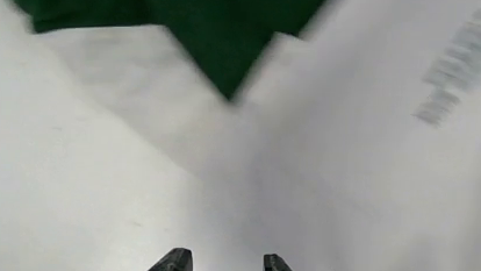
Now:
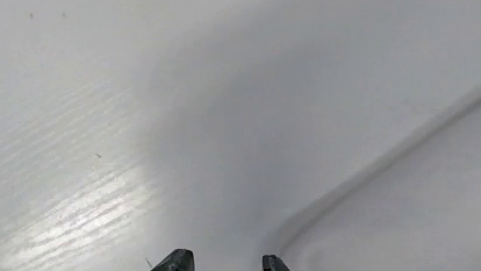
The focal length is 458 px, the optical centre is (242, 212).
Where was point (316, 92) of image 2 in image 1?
[308, 123]
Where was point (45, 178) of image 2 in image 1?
[104, 262]
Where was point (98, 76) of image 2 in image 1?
[125, 167]
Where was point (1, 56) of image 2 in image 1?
[48, 175]
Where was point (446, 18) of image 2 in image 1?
[401, 24]
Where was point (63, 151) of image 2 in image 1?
[113, 236]
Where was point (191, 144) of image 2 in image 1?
[215, 200]
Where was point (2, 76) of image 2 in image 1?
[53, 190]
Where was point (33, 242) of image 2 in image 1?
out of view
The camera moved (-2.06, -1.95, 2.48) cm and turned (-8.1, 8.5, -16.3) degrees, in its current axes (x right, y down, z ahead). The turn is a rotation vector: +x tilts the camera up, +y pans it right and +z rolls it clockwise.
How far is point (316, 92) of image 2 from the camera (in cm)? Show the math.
Match in image 1: (308, 123)
Lens distortion: small
Corrected for the turn = (308, 123) rotated by (8.1, -8.5, 16.3) degrees = (274, 69)
Shift in x = 274 - 316 = -42 px
Pixels from centre = 274 - 242 = 32 px
Depth = (focal length * move right - pixels from centre * move ahead) / shift = (458 * (-2.06) - 32 * 2.48) / (-42) = (-943.48 - 79.36) / (-42) = -1022.84 / (-42) = 24.4 cm
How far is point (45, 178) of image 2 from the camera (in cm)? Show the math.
Match in image 1: (104, 262)
Lens distortion: small
Corrected for the turn = (104, 262) rotated by (8.1, -8.5, 16.3) degrees = (27, 146)
Shift in y = 146 - 178 = -32 px
Pixels from centre = 146 - 212 = -66 px
Depth = (focal length * move down - pixels from centre * move ahead) / shift = (458 * (-1.95) - (-66) * 2.48) / (-32) = (-893.1 - (-163.68)) / (-32) = -729.42 / (-32) = 22.8 cm
